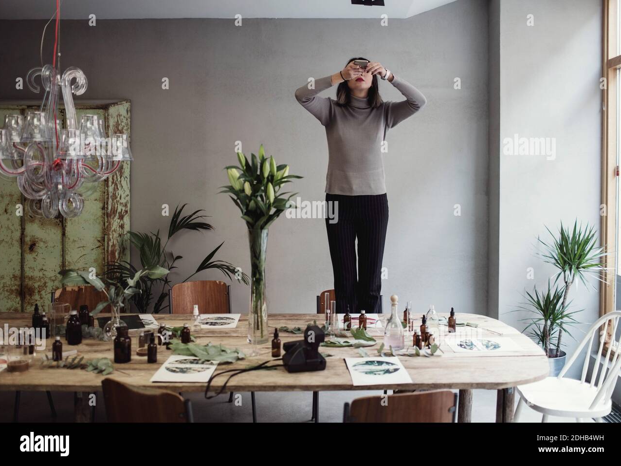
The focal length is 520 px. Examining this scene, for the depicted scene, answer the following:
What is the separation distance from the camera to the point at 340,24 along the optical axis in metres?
4.44

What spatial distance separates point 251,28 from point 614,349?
12.5 feet

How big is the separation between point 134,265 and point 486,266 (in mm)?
3109

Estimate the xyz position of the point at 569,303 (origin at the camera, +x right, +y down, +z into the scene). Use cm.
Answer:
(200, 55, 398)

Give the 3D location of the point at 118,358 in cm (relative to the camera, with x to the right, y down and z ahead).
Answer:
(-75, 49, 200)

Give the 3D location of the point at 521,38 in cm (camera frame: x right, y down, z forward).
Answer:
(168, -154, 409)

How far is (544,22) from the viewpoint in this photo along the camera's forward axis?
405 centimetres

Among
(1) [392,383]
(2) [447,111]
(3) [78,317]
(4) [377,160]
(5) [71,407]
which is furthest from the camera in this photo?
(2) [447,111]

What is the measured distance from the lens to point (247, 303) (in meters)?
4.60

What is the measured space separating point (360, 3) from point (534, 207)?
6.84ft

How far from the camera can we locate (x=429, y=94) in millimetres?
4446

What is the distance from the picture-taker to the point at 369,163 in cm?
287

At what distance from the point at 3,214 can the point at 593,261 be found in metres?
4.86

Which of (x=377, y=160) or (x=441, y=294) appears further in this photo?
(x=441, y=294)

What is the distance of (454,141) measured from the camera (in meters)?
4.47

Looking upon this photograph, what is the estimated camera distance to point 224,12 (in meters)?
4.34

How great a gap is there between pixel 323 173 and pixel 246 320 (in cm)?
208

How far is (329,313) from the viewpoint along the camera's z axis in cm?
242

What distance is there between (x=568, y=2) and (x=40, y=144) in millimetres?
3897

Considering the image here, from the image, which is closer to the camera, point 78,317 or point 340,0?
point 78,317

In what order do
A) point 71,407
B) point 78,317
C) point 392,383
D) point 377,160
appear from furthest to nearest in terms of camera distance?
point 71,407, point 377,160, point 78,317, point 392,383

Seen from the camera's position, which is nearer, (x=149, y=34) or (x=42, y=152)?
(x=42, y=152)

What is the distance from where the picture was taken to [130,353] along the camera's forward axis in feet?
6.69
